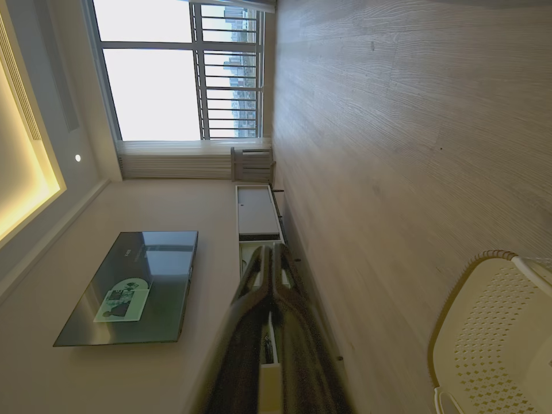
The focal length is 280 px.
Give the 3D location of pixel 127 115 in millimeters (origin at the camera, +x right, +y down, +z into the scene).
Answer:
(-2145, -1315, 4027)

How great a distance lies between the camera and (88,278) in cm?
223.9

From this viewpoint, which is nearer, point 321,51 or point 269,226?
point 321,51

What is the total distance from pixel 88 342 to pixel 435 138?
6.634 ft

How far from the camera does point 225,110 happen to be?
3.913m

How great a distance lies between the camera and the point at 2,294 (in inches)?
80.37

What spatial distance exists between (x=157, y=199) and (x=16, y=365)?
201.8 centimetres

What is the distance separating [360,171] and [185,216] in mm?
2289

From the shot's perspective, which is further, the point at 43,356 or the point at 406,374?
the point at 43,356

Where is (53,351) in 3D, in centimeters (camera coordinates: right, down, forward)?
(-138.0, 90.0, 169.0)

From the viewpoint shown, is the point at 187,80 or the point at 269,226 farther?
the point at 187,80

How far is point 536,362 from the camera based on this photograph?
1.463 feet

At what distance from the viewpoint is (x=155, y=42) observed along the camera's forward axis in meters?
3.646

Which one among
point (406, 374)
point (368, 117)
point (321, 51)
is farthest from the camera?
point (321, 51)

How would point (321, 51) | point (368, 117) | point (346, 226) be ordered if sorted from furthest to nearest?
1. point (321, 51)
2. point (346, 226)
3. point (368, 117)

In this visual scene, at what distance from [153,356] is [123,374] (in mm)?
177

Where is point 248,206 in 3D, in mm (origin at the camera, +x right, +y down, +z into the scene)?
(-243, -5, 2480)

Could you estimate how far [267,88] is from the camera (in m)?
3.587

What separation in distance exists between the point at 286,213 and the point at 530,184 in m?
2.448

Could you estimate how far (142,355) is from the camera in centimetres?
168.8

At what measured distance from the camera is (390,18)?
0.856 metres

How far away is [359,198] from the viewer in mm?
1164

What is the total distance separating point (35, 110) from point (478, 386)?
3860 mm
